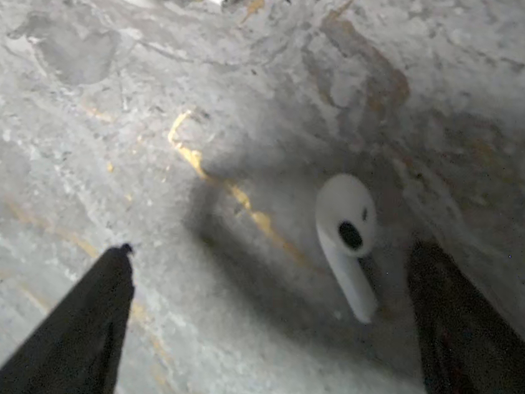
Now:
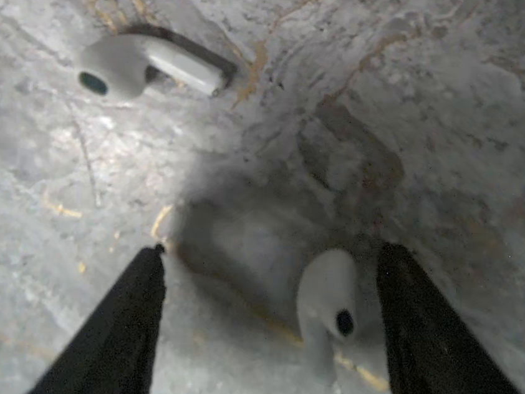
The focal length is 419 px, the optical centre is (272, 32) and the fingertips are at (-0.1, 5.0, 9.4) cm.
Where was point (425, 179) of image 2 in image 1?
[432, 99]
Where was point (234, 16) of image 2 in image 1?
out of view
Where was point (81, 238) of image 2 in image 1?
[109, 139]
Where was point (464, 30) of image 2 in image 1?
out of view
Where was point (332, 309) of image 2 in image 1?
[335, 222]
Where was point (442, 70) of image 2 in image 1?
out of view
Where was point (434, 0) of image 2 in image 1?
out of view
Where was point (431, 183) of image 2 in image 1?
[439, 104]
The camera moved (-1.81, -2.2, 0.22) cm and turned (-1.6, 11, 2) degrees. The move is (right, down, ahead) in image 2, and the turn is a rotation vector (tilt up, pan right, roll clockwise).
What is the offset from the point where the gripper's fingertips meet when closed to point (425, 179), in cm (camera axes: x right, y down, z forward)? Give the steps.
Same point in image 1: (432, 99)
Lens distortion: small
Corrected for the turn = (432, 99) rotated by (1.6, -11, -2) degrees = (347, 80)
Disparity in y = 80 - 179 = -99 px
Pixels from centre = 80 - 32 = 48 px
Depth = (focal length × move down - pixels from centre × move ahead) / disparity = (419 × (-2.2) - 48 × 0.22) / (-99) = (-921.8 - 10.56) / (-99) = -932.36 / (-99) = 9.4 cm
Right of the camera ≈ 3.5 cm
Down from the camera ≈ 3.1 cm
Offset = (right, down, depth) - fingertips = (3.5, 3.1, 9.4) - (-0.1, 5.0, 9.4) = (3.6, -1.9, 0.0) cm
Between the fingers? maybe
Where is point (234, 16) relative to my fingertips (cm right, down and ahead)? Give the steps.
Same point in image 1: out of view, so can't triangulate
Depth ≈ 9.9 cm
Right of the camera = (x - centre x) × depth / focal length = (234 - 272) × 9.9 / 419 = -0.9 cm
Down from the camera = (y - centre y) × depth / focal length = (16 - 32) × 9.9 / 419 = -0.4 cm
Offset = (right, down, depth) - fingertips = (-0.9, -0.4, 9.9) - (-0.1, 5.0, 9.4) = (-0.8, -5.4, 0.5) cm
Between the fingers? no
